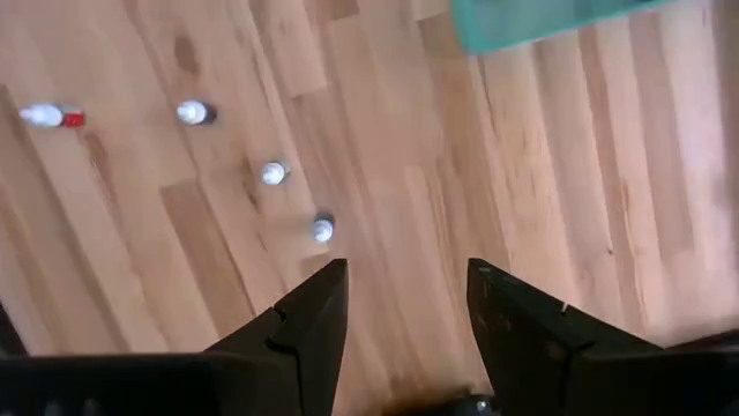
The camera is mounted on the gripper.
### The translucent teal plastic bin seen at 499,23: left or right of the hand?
right

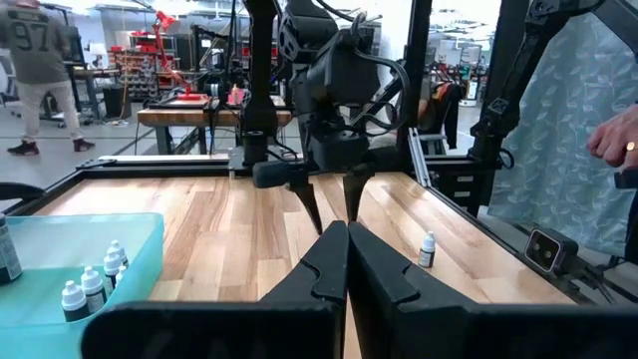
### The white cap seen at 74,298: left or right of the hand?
left

